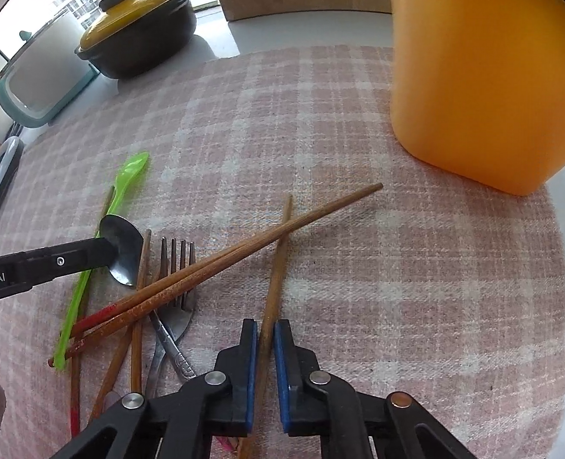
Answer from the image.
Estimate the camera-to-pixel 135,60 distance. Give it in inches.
Around 9.4 inches.
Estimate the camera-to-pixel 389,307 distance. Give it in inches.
Around 4.7 inches.
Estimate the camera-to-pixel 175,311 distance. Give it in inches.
Around 5.2 inches.
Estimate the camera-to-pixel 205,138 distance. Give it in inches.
Around 7.2 inches.
